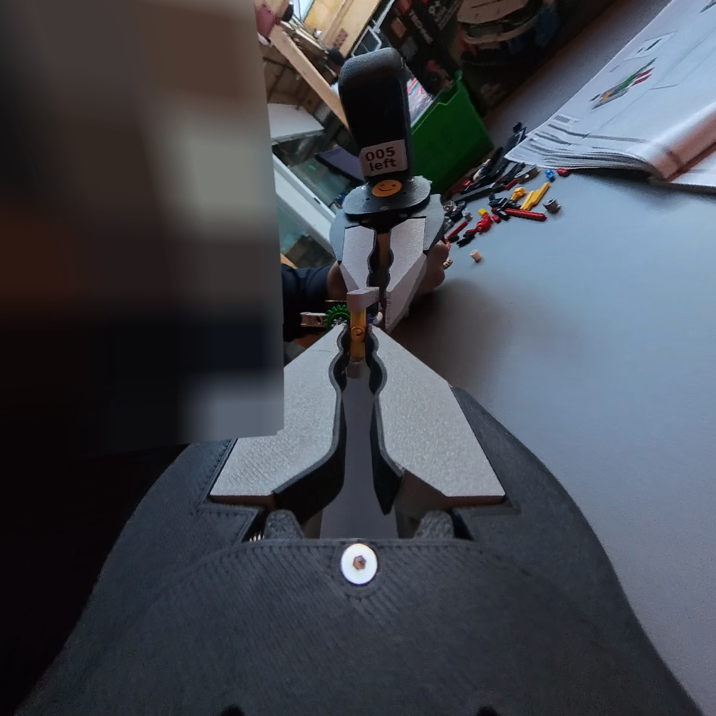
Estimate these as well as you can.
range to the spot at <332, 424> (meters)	0.08
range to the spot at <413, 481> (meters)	0.07
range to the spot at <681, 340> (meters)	0.12
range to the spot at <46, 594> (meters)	0.20
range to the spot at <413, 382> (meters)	0.10
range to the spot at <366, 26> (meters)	4.93
